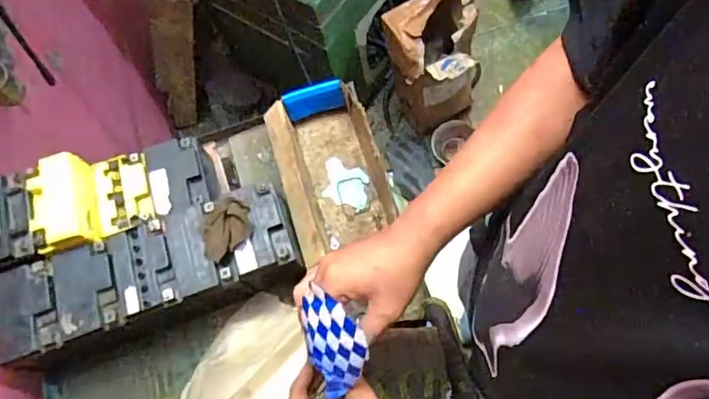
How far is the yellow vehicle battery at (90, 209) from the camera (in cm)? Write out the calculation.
Opposite edges: (27, 203), (152, 203)
Actual span ~ 16.0 cm
Span in pixels = 152 - 27 = 125 px
Focal length ~ 540 px
Depth = focal length * actual span / span in pixels = 540 * 16.0 / 125 = 69.1 cm
